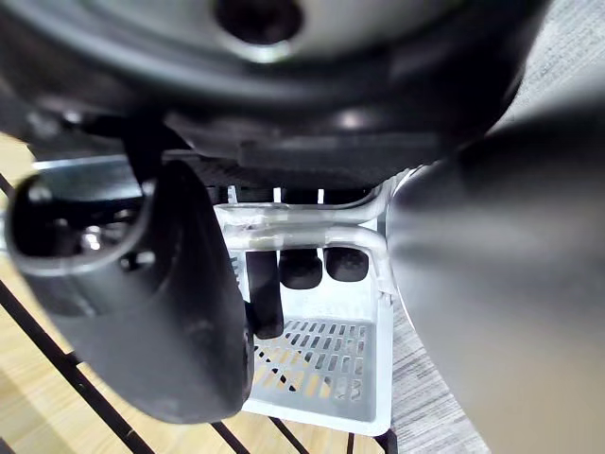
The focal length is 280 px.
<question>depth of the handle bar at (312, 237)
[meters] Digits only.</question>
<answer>0.099</answer>
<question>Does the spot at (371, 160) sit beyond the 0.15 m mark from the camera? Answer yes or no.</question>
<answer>No</answer>
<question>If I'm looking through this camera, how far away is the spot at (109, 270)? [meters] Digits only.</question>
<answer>0.054</answer>
